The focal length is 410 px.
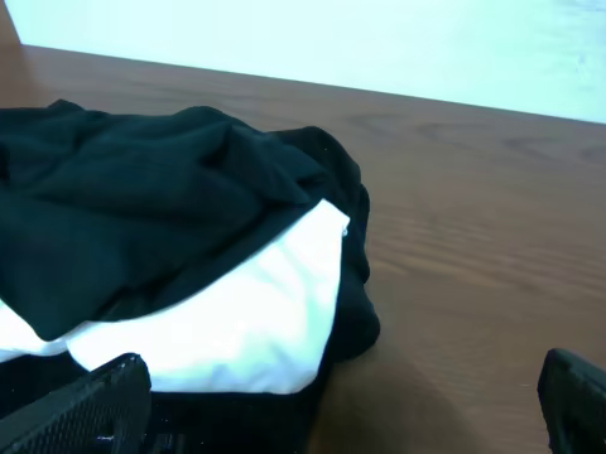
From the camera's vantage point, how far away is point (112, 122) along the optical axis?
0.766ft

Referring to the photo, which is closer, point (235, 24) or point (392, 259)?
point (392, 259)

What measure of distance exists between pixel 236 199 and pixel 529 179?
37.2cm

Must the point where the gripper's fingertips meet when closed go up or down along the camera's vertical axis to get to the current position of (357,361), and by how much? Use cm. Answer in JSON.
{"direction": "down", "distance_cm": 5.2}

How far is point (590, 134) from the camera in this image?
0.518m

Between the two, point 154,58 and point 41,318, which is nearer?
point 41,318

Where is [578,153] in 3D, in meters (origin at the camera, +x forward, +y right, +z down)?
(0.478, 0.341, -0.091)

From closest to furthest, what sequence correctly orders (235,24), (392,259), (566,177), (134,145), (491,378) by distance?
(134,145), (491,378), (392,259), (566,177), (235,24)

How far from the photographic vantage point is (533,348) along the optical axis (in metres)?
0.269

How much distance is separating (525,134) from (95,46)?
2.061ft

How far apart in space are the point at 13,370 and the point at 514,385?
0.269 m

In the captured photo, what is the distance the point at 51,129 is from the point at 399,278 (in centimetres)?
24.1

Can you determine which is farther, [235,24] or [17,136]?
[235,24]

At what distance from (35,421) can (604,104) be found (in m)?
0.681

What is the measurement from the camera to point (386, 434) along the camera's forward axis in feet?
0.742

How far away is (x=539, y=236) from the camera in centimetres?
35.7

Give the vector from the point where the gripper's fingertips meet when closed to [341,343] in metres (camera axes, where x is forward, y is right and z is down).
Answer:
(0.111, 0.013, 0.025)

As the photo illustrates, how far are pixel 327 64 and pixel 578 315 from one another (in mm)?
448

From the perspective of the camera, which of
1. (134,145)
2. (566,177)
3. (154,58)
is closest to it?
(134,145)

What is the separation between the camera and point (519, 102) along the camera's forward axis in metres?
0.554

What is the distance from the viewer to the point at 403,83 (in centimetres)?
57.2

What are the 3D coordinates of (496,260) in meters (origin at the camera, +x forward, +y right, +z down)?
(0.333, 0.163, 0.028)

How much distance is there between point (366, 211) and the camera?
0.368 m

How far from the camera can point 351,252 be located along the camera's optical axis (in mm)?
241

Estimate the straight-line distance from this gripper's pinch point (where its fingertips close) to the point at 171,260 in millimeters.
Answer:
94

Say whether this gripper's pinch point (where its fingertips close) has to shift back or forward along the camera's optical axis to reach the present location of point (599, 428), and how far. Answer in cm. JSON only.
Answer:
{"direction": "back", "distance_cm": 2.4}

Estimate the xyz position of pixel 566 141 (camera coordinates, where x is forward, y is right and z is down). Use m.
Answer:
(0.499, 0.339, -0.110)
